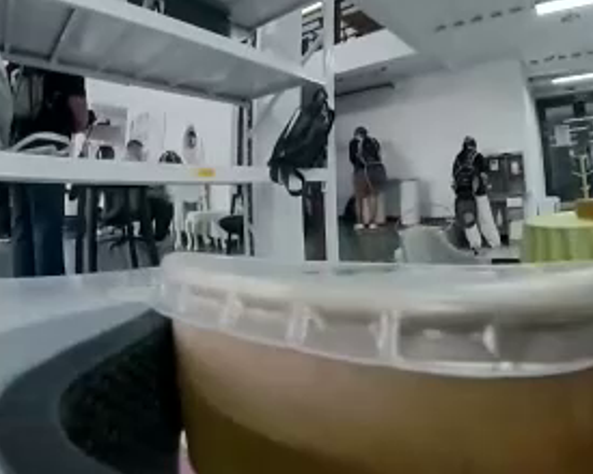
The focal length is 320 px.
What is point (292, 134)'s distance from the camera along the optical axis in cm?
121.4

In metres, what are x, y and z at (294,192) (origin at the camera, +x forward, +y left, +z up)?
(1.123, 0.010, 0.147)

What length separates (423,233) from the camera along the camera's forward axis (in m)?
1.124

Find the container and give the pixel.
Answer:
[417,403]

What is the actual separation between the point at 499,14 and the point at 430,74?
1.753m

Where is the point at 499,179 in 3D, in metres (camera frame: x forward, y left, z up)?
(3.927, -2.805, 0.696)

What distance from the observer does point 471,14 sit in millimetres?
2609

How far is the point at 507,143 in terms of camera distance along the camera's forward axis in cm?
377.0

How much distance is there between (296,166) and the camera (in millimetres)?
1196

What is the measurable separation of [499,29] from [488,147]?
173.9 centimetres

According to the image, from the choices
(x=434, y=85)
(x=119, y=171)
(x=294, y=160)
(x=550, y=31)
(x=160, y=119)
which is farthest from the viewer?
(x=160, y=119)

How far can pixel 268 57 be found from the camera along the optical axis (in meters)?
1.077

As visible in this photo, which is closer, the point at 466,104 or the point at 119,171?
the point at 119,171

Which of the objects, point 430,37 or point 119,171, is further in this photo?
point 430,37

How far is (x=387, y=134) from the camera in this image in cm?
492.6

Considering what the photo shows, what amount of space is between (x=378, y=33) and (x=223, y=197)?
2.997 metres

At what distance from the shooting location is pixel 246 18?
4.835 ft

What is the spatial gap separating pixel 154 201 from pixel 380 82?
3710 millimetres
